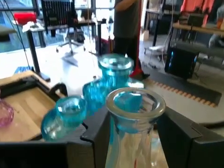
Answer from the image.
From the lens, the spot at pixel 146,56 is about 3.55 metres away.
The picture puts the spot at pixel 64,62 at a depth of 3.13 metres.
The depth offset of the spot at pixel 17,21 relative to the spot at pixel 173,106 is 0.35 metres.
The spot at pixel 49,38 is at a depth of 3.65 metres.
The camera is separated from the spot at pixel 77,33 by 3.56 metres.
